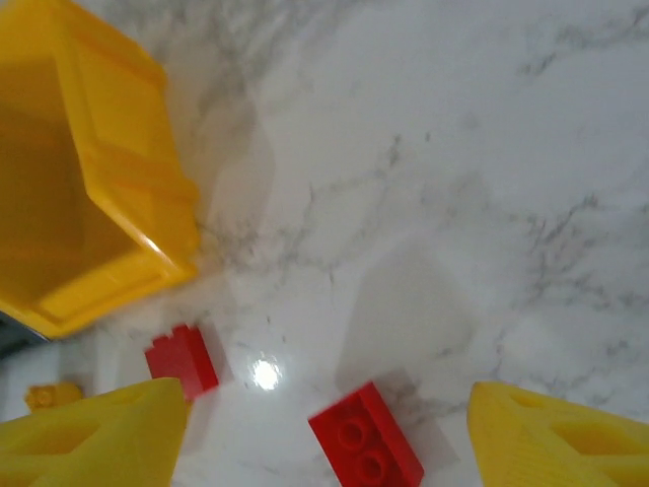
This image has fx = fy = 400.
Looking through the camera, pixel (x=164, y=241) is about 8.2 inches away.
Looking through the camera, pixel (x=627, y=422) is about 2.8 inches away.
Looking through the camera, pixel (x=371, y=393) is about 7.4 inches away.
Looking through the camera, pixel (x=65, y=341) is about 11.7 inches away.
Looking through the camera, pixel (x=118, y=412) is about 2.9 inches away.
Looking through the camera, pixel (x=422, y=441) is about 7.5 inches away.
